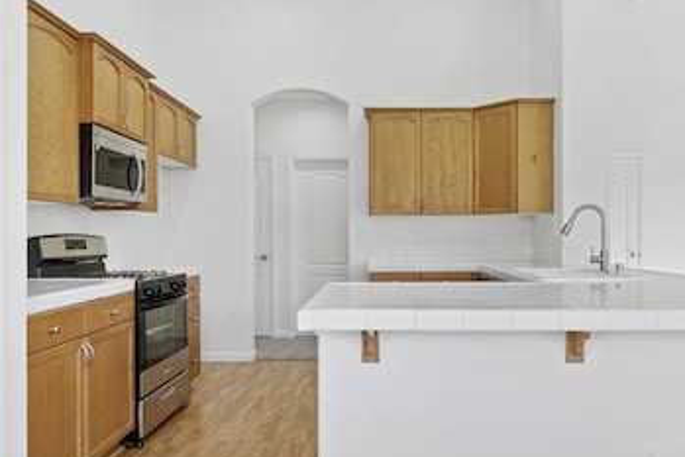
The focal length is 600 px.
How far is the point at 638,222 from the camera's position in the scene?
6622 millimetres

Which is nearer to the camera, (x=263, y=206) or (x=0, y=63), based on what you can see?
(x=0, y=63)

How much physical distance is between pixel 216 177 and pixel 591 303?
4.11 metres

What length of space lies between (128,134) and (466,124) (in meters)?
2.71

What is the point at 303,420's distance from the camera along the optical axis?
3712 mm

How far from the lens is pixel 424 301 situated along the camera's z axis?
2041mm

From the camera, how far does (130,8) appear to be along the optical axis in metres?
4.86

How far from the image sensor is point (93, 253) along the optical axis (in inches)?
148

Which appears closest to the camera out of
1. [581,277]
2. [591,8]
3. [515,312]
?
[515,312]

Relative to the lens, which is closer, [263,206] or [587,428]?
[587,428]

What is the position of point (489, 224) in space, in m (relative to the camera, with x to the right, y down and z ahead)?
(1.34, -0.03, 5.38)

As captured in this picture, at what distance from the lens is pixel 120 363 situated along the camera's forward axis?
3141 millimetres

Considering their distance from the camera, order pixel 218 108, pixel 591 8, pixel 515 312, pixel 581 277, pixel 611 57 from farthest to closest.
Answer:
pixel 611 57 → pixel 218 108 → pixel 591 8 → pixel 581 277 → pixel 515 312

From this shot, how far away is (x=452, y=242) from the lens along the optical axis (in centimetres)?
542

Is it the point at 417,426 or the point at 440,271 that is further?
the point at 440,271

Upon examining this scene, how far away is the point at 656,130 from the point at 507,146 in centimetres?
295

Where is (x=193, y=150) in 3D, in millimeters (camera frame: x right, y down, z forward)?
(-1292, -682, 5388)

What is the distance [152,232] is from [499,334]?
12.8 ft

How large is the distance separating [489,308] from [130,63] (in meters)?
2.91

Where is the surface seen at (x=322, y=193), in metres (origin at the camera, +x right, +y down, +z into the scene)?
(-0.21, -0.40, 7.03)

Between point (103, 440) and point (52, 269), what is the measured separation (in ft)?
3.34

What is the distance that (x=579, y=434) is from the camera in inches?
78.6

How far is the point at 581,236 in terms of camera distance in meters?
4.51
